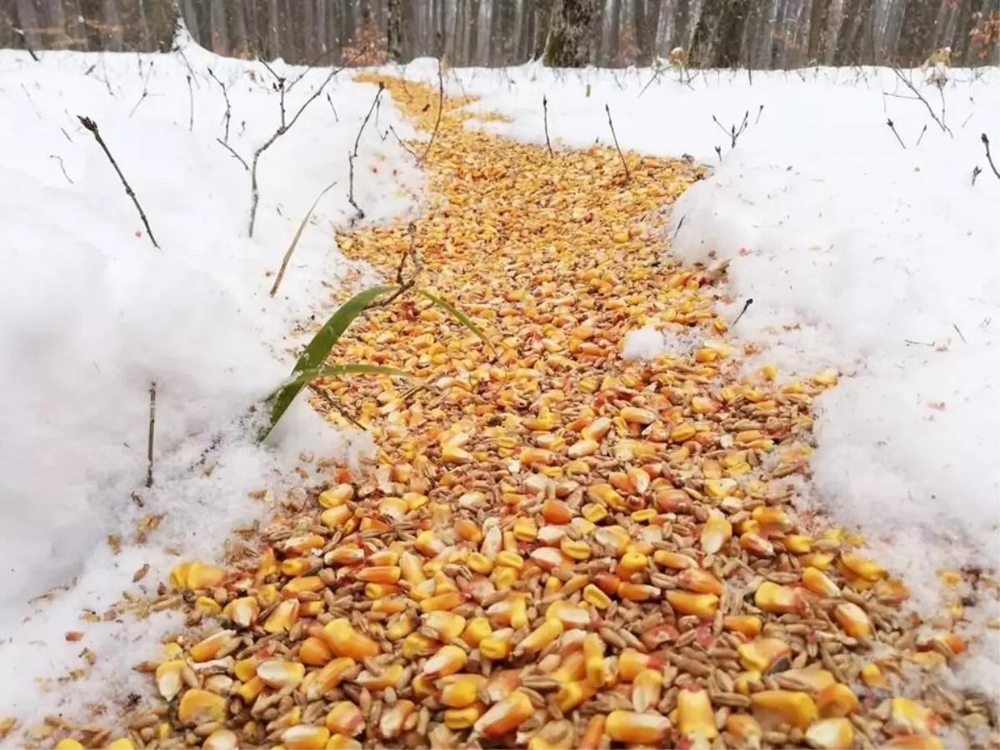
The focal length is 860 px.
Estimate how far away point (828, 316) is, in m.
0.253
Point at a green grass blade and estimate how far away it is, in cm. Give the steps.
Location: (318, 352)
Edge pixels: (258, 438), (376, 286)
Span in the image = √((376 − 258)² + (438 − 286)²) = 192 px
Real span ≈ 5.1 cm
Depth = focal length × real span / span in the image = 860 × 5.1 / 192 = 22.8 cm
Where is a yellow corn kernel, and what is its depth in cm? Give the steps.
Location: (787, 706)
Edge pixels: (750, 696), (818, 715)
Span in the image = √((818 − 750)² + (715 − 696)²) = 71 px
Real span ≈ 1.3 cm
Depth = focal length × real span / span in the image = 860 × 1.3 / 71 = 15.7 cm
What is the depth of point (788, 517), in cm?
19.9
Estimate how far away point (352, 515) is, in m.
0.218
